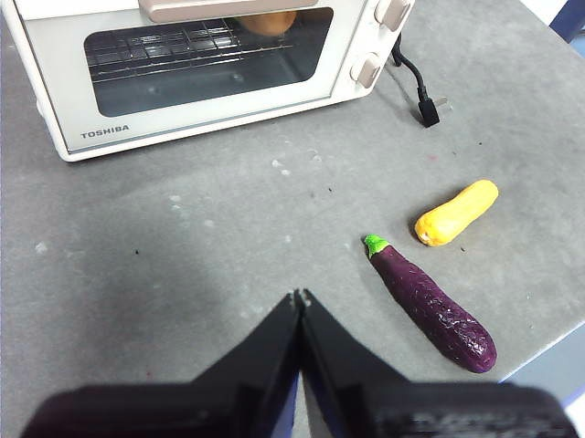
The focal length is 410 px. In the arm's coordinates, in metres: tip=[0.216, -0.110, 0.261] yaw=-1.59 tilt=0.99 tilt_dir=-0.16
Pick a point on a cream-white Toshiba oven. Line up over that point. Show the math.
Cream-white Toshiba oven: pixel (207, 81)
Where the gripper would land: below the picture
Error right in the picture ~ -0.060 m
Error up in the picture ~ 0.292 m
Picture right, in the arm's axes = (cos(yaw), sin(yaw)) = (cos(-1.59), sin(-1.59)) = (-0.019, -1.000)
Picture up, in the arm's axes = (-sin(yaw), cos(yaw)) = (1.000, -0.019)
Move = error right * picture right + error up * picture up = -0.060 * (-0.019, -1.000) + 0.292 * (1.000, -0.019) = (0.293, 0.054) m
New position = tip + move = (0.216, -0.110) + (0.293, 0.054) = (0.509, -0.056) m
Distance to move = sqrt(0.293**2 + 0.054**2) = 0.298 m
Lined up to begin with (within 0.02 m)? 0.298 >= 0.02, so no
